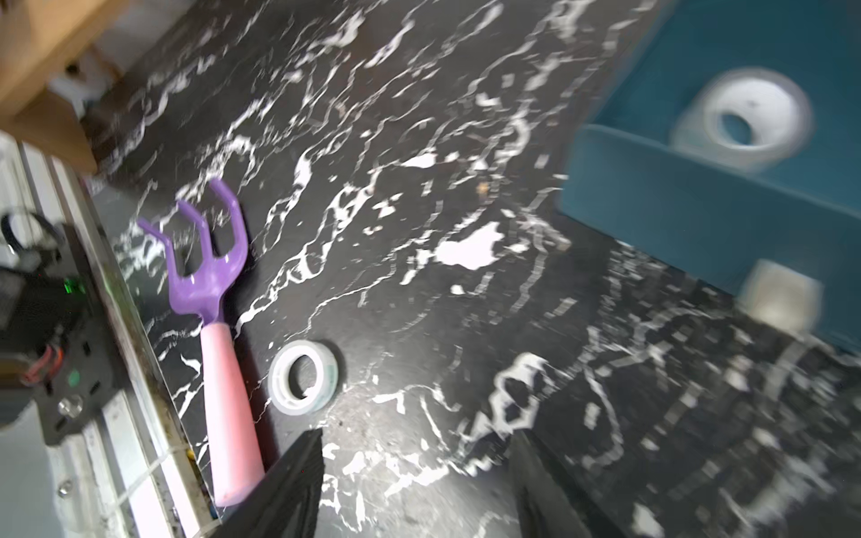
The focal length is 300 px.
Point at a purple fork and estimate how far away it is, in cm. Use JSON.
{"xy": [195, 292], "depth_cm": 22.2}
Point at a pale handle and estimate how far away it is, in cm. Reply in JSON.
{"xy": [234, 449], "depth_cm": 17.0}
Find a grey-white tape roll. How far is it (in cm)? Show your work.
Position in the image: (291, 404)
Opposite edges: (268, 377), (337, 377)
Size in the image = 337 − 268 = 69 px
Physical size ≈ 4.3 cm
Distance = focal length × physical size ÷ size in the image = 300 × 4.3 ÷ 69 = 18.7 cm
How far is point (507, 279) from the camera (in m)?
0.179
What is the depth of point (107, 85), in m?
0.368
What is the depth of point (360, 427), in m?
0.176
